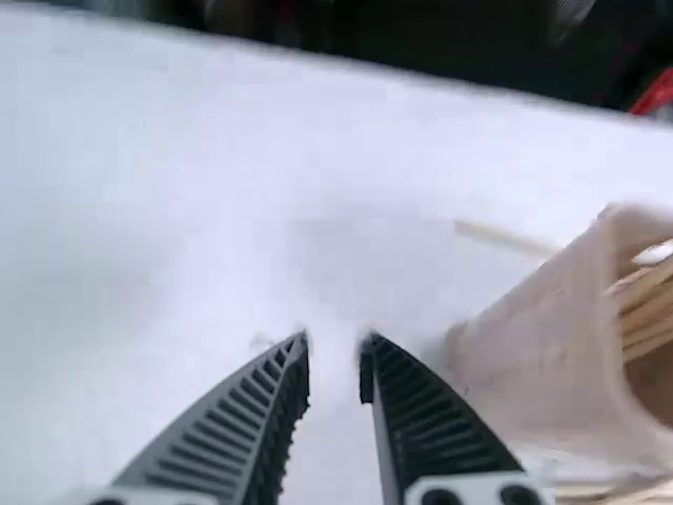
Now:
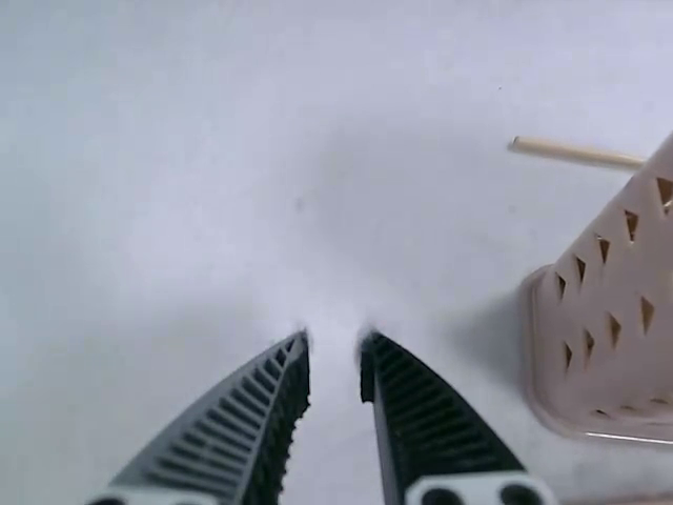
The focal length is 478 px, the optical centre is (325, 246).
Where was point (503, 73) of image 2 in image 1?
[456, 165]
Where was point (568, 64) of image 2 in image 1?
[505, 162]
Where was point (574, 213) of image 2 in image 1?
[493, 280]
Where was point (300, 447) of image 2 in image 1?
hidden
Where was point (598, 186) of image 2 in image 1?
[513, 261]
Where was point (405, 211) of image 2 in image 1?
[371, 268]
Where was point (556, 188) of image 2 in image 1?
[483, 260]
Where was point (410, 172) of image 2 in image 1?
[378, 237]
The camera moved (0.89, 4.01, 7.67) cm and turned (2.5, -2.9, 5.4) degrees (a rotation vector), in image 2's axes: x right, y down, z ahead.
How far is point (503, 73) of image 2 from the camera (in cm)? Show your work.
Match in image 1: (456, 165)
Lens distortion: small
Corrected for the turn = (456, 165) rotated by (-2.5, 2.9, -5.4) degrees = (474, 172)
Disparity in y = 172 − 73 = 99 px
Pixels from centre = 172 − 246 = -74 px
Depth = (focal length × move down − pixels from centre × move ahead) ÷ disparity = (478 × 4.01 − (-74) × 7.67) ÷ 99 = (1916.78 − (-567.58)) ÷ 99 = 2484.36 ÷ 99 = 25.1 cm
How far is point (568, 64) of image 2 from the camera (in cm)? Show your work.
Match in image 1: (505, 162)
Lens distortion: small
Corrected for the turn = (505, 162) rotated by (-2.5, 2.9, -5.4) degrees = (524, 164)
Disparity in y = 164 − 64 = 100 px
Pixels from centre = 164 − 246 = -82 px
Depth = (focal length × move down − pixels from centre × move ahead) ÷ disparity = (478 × 4.01 − (-82) × 7.67) ÷ 100 = (1916.78 − (-628.94)) ÷ 100 = 2545.72 ÷ 100 = 25.5 cm
